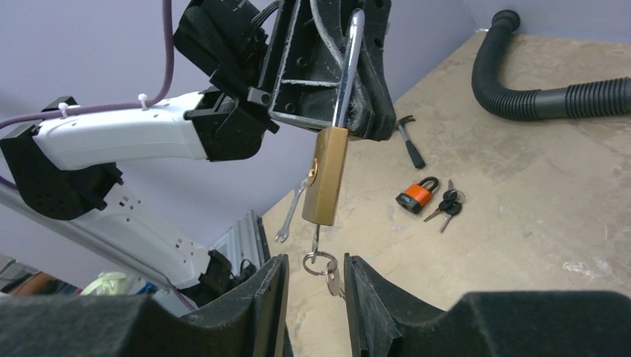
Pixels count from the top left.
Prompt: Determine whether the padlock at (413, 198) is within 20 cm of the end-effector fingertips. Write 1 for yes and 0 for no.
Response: 0

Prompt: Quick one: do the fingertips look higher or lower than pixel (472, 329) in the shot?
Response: higher

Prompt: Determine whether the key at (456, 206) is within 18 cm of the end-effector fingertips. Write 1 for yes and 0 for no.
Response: 0

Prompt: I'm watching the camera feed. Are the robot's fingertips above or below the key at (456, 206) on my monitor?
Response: below

